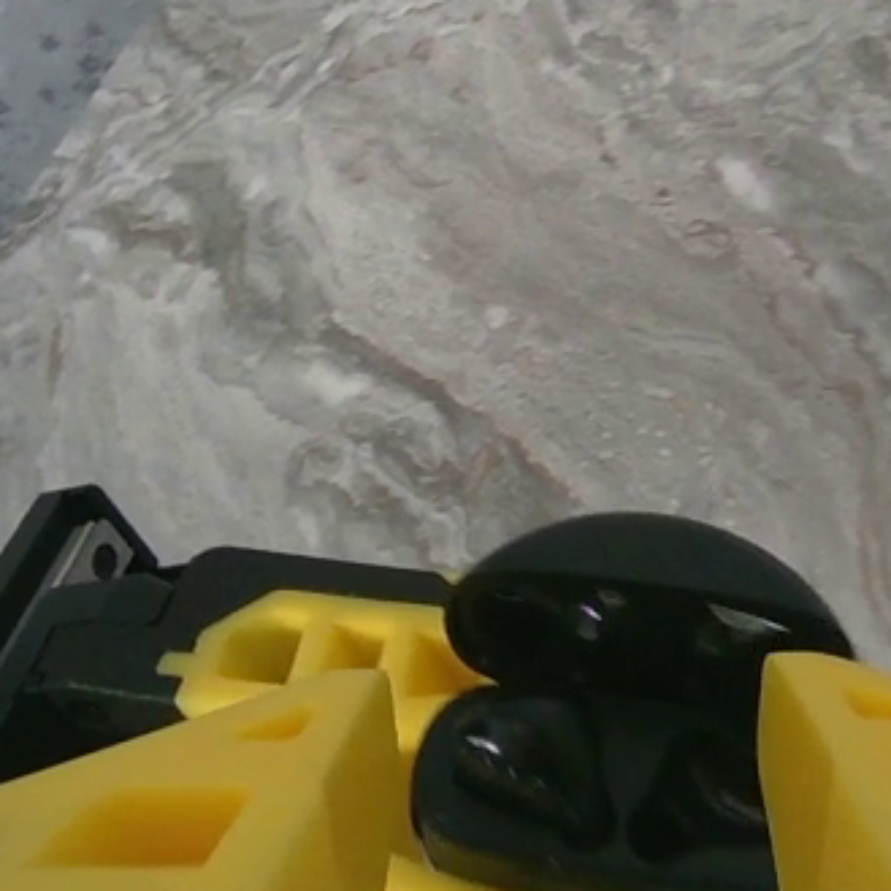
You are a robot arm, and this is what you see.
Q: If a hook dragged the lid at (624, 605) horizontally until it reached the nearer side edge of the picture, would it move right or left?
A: right
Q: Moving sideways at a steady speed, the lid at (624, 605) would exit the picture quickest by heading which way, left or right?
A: right
